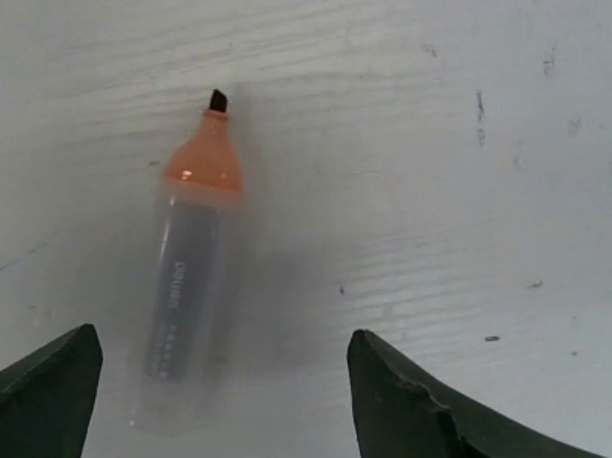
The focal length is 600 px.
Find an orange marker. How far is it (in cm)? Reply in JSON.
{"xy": [202, 179], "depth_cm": 16.8}
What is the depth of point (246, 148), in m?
0.18
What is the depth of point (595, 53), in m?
0.17
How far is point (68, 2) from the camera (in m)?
0.17
